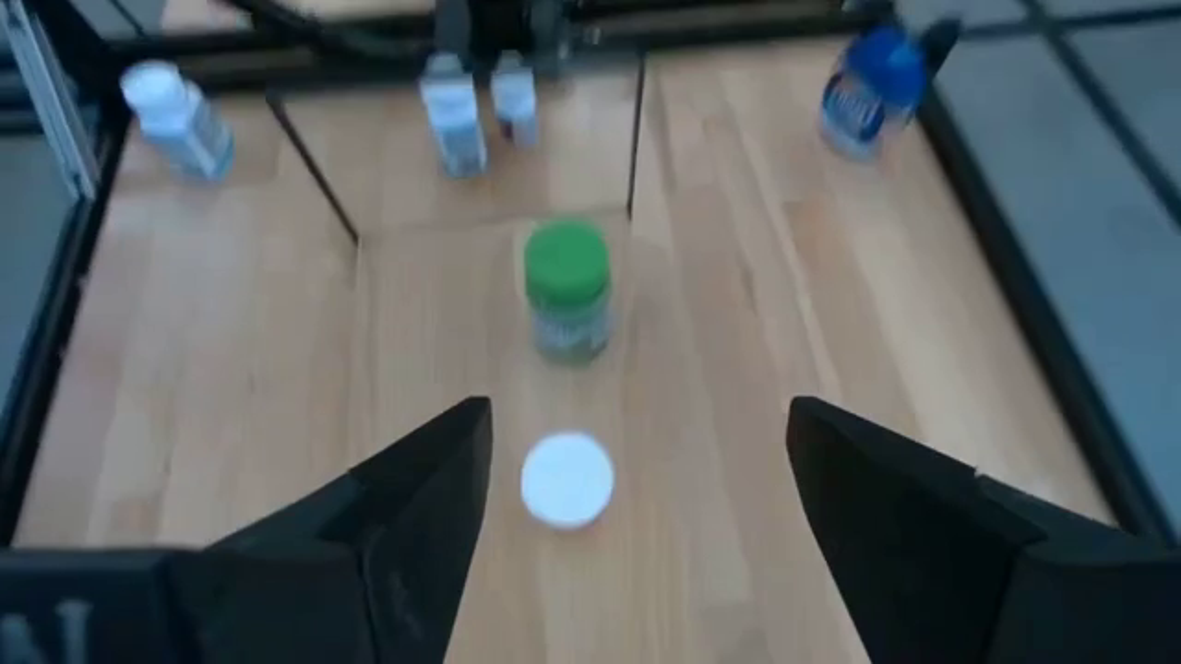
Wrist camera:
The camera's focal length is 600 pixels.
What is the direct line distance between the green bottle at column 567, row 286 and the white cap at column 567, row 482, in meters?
~0.098 m.
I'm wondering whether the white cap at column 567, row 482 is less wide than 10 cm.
Yes.
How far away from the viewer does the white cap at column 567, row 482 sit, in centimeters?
~29.5 cm.
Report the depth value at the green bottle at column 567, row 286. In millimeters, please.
~310 mm.
